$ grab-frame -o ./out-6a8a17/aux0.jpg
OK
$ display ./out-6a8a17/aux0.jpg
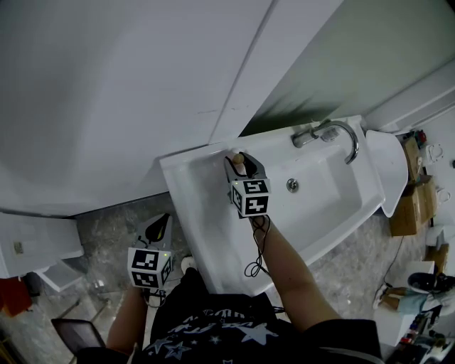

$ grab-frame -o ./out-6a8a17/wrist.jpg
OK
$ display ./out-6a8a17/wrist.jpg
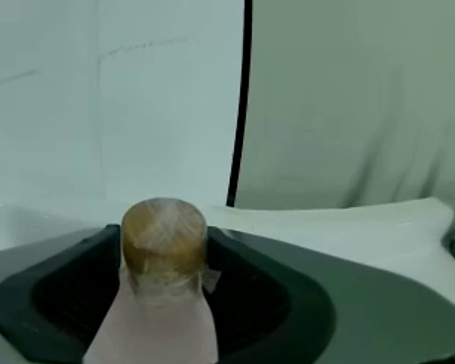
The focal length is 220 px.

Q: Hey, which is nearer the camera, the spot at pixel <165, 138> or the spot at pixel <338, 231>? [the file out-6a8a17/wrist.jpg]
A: the spot at pixel <165, 138>
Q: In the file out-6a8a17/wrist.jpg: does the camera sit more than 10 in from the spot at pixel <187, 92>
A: nope
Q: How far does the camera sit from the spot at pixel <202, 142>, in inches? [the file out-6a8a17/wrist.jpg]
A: 5.7 in
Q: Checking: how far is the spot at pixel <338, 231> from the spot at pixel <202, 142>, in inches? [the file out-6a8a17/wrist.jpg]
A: 5.2 in
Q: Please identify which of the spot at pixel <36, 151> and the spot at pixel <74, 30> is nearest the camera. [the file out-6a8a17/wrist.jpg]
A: the spot at pixel <74, 30>
